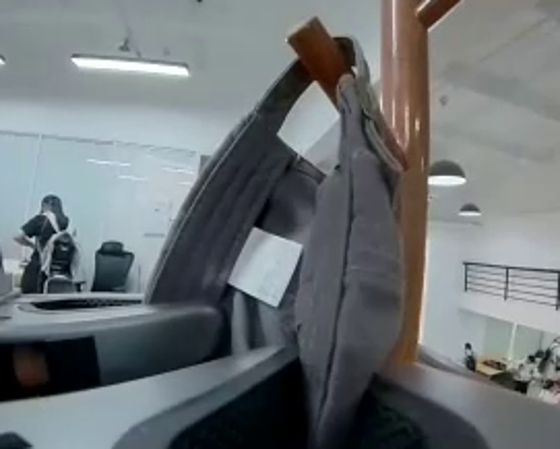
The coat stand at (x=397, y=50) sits 6.8in from the camera.
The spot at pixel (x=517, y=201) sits 248.7in from the camera.
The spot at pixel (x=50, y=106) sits 141.2in from the camera.
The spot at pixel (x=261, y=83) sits 161.8in from the camera.
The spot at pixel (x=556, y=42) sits 94.9in from the camera.
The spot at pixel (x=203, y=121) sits 157.6in from the camera.
